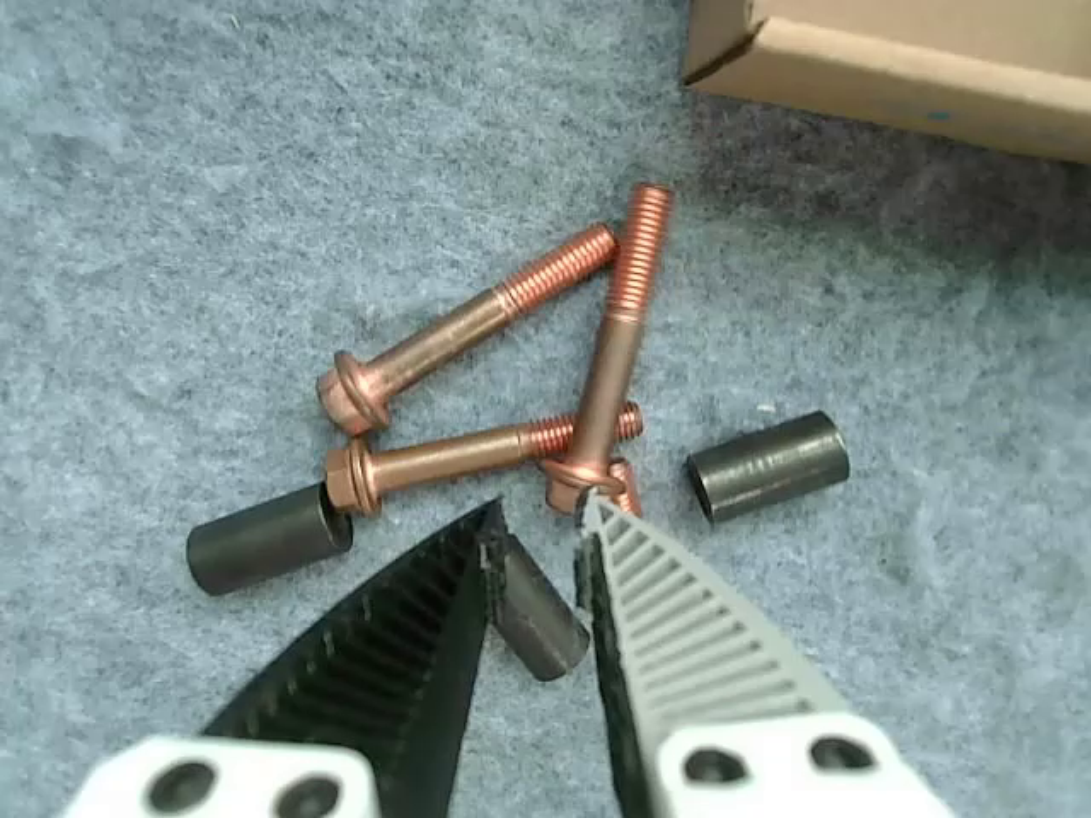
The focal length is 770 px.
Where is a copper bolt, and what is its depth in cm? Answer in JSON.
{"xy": [353, 391], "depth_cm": 16.8}
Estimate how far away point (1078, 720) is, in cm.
21.5
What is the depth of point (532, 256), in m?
0.177
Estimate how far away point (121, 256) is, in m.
0.174
